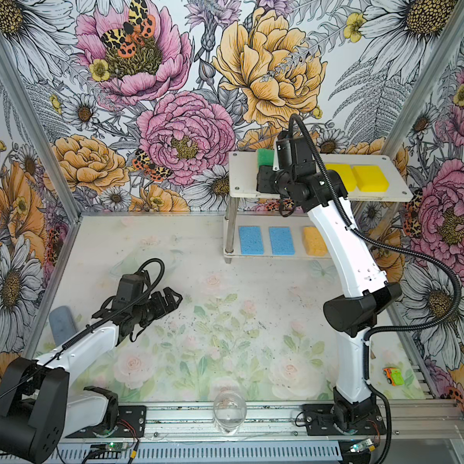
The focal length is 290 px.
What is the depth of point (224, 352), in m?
0.872
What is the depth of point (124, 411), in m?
0.761
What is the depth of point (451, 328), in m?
0.804
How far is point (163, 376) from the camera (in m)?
0.830
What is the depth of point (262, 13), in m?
0.769
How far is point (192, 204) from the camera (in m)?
1.261
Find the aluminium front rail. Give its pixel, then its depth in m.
(166, 422), 0.765 m
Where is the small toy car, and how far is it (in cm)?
(394, 376), 80.5 cm
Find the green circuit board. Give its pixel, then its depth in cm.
(367, 443), 72.1 cm
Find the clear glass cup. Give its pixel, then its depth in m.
(229, 409), 0.783 m
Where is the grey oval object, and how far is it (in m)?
(62, 323), 0.906 m
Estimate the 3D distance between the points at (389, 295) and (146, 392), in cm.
64.3
